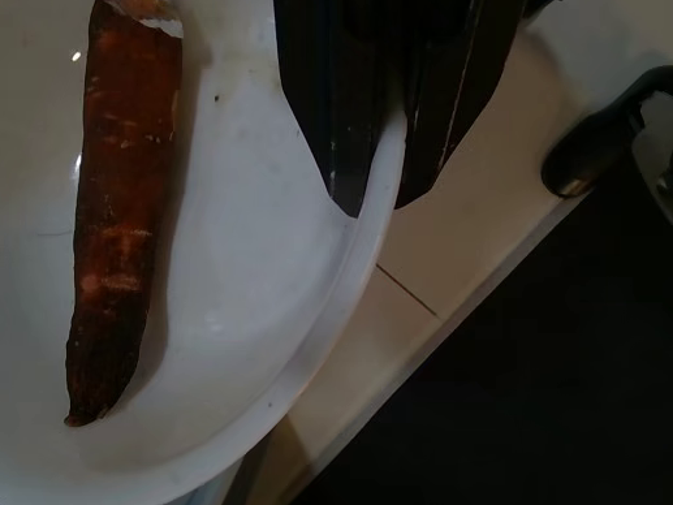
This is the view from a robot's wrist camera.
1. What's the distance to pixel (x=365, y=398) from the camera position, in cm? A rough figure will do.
Close to 75 cm.
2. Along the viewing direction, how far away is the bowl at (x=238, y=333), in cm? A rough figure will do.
Around 13 cm.
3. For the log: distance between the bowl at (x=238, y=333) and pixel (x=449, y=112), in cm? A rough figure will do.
About 8 cm apart.
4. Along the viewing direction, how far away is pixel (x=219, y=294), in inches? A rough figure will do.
Looks like 5 in.
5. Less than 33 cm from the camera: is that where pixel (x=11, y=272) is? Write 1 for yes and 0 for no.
1
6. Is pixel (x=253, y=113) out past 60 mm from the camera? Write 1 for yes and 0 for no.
1
